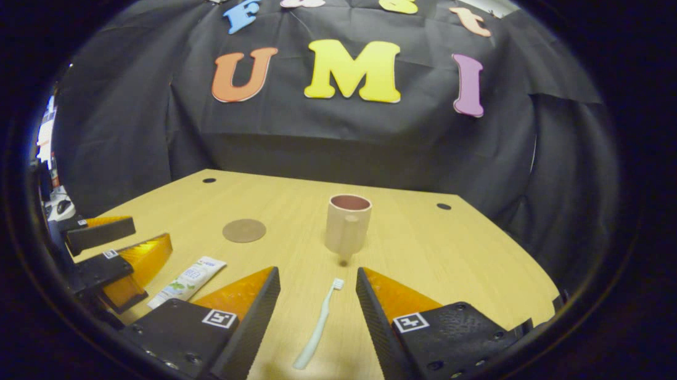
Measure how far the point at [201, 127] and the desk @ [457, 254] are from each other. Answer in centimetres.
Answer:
about 104.7cm
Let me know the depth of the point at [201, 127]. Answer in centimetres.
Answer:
about 70.1cm
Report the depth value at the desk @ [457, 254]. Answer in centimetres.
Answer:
about 31.7cm
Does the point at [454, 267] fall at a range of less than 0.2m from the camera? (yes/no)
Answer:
no
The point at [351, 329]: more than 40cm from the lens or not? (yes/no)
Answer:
no
